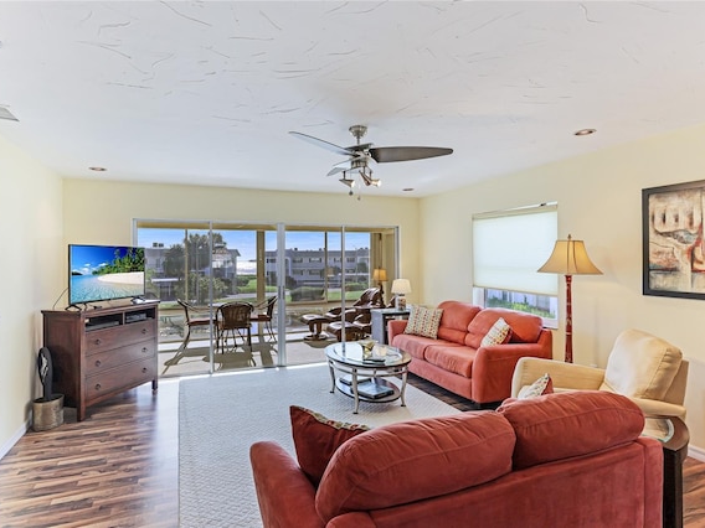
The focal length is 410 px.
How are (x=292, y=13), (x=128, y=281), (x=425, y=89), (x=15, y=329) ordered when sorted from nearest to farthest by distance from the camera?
1. (x=292, y=13)
2. (x=425, y=89)
3. (x=15, y=329)
4. (x=128, y=281)

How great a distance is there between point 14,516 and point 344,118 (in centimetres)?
323

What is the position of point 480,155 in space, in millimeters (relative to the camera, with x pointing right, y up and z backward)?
(1269, 1073, -4059)

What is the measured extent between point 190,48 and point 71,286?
3.25 meters

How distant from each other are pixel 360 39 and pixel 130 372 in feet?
14.0

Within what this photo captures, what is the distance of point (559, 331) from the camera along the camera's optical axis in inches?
174

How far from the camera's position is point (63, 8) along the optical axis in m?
1.63

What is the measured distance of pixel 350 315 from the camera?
21.5 ft

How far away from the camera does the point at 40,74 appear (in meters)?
2.22

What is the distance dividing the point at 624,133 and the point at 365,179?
2165 mm

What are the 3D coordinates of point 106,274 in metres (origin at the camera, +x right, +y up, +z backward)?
(-2.68, -0.11, -4.55)

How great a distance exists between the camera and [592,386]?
300 centimetres

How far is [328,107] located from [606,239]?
287 centimetres

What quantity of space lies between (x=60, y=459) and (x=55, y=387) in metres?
1.13

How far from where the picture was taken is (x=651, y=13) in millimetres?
1679

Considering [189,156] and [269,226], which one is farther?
[269,226]

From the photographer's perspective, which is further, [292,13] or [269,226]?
[269,226]

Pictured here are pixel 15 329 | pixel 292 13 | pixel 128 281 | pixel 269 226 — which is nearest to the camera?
pixel 292 13

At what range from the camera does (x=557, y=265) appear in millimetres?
3718

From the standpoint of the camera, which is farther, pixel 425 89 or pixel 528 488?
pixel 425 89

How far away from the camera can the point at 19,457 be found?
3.24 meters

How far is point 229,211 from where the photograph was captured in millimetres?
5769

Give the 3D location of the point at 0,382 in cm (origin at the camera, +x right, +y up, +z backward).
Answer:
(-280, -94, -333)
